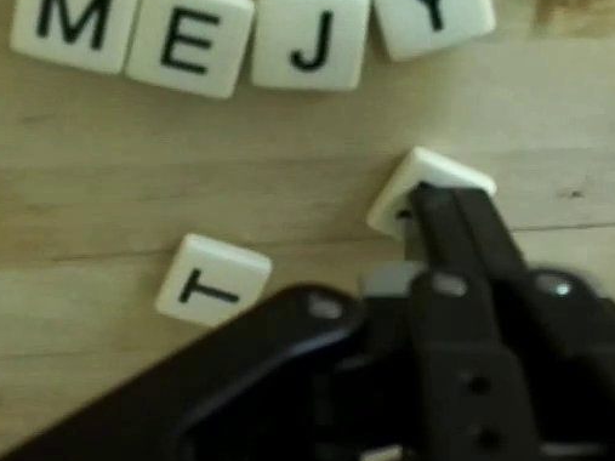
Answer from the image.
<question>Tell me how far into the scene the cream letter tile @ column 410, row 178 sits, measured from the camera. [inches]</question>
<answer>6.7 inches.</answer>
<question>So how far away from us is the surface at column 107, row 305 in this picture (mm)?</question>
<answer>184 millimetres.</answer>
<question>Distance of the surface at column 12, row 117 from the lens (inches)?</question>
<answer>6.2 inches.</answer>
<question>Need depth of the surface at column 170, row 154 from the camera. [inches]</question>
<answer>6.5 inches.</answer>
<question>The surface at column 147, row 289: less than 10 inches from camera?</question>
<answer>Yes.</answer>
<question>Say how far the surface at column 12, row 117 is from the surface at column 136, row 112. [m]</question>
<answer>0.022 metres.</answer>
